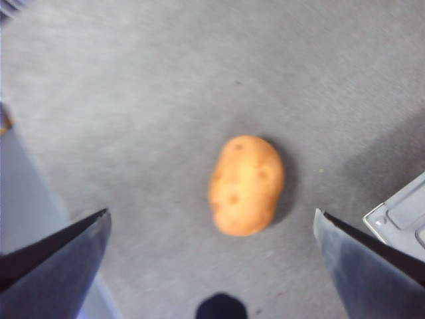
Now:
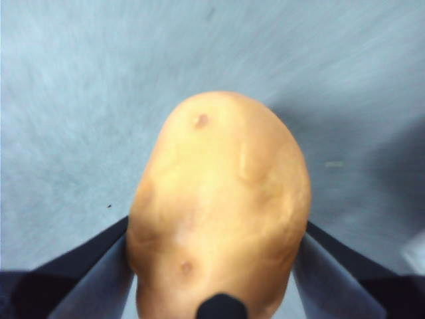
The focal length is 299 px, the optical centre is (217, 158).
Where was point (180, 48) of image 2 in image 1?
[219, 104]
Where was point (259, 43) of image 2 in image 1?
[267, 98]
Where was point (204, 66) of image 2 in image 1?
[234, 113]
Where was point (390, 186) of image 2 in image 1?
[354, 182]
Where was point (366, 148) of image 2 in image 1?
[337, 158]
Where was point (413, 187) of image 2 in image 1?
[369, 182]
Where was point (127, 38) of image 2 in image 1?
[187, 99]
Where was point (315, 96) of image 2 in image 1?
[303, 128]
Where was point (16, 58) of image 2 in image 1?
[121, 114]
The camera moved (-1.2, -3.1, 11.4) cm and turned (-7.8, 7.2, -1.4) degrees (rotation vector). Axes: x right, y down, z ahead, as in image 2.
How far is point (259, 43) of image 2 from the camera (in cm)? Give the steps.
Match in image 1: (267, 98)
Lens distortion: small
With the camera's turn undone = (267, 98) rotated by (7.8, -7.2, 1.4) degrees = (232, 56)
Shift in x = 232 - 259 = -27 px
Pixels from centre = 232 - 217 = 15 px
Depth = (focal length · move right - pixels from centre · move ahead) / shift = (299 · (-1.2) - 15 · 11.4) / (-27) = (-358.8 - 171) / (-27) = -529.8 / (-27) = 19.6 cm
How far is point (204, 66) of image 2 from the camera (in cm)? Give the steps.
Match in image 1: (234, 113)
Lens distortion: small
With the camera's turn undone = (234, 113) rotated by (7.8, -7.2, 1.4) degrees = (198, 70)
Shift in x = 198 - 204 = -6 px, too small to triangulate
Depth ≈ 19.7 cm
